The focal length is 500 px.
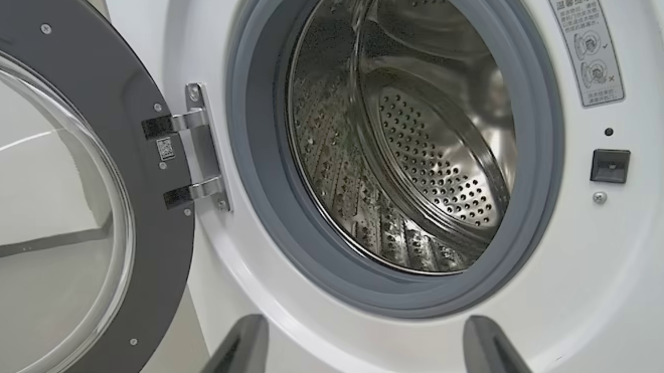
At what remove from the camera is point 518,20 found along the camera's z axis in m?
0.36

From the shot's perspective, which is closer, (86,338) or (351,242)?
(86,338)

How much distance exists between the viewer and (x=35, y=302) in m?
0.47

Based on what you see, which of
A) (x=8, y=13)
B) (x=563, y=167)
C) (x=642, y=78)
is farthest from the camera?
(x=8, y=13)

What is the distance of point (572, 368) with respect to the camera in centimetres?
37.1

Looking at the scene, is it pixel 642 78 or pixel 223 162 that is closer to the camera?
pixel 642 78

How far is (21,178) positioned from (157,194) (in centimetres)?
12.9

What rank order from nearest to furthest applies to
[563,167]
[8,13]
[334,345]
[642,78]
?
1. [642,78]
2. [563,167]
3. [8,13]
4. [334,345]

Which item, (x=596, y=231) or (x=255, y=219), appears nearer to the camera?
(x=596, y=231)

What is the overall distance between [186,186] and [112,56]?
0.15 m

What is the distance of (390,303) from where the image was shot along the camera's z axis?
496 millimetres

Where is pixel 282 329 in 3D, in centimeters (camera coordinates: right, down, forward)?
(-6.3, 17.4, 58.4)

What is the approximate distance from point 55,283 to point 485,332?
496 mm

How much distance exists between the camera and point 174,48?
0.57m

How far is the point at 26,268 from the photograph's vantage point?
1.520 ft

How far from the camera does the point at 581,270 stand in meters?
0.37

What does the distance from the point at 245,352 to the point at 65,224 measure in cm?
45.9

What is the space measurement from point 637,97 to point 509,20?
9.8 cm

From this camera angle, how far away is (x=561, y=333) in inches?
15.26

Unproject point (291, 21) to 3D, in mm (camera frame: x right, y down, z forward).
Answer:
(-40, -156, 522)

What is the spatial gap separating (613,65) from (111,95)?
1.420 feet

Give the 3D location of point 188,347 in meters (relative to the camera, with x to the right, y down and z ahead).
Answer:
(-0.311, 0.342, 1.019)

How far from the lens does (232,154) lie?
1.879ft
